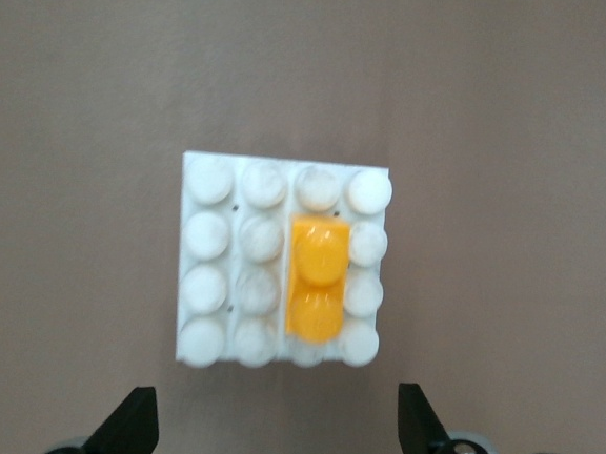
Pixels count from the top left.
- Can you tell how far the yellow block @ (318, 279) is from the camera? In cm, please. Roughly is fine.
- Around 21 cm.
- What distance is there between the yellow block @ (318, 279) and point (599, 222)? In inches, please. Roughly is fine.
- Around 9 in.
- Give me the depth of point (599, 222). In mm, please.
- Around 300 mm.
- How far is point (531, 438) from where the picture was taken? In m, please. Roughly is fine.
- Around 0.30 m.
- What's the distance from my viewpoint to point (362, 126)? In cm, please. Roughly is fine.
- Around 27 cm.
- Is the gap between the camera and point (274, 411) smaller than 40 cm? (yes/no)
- Yes.
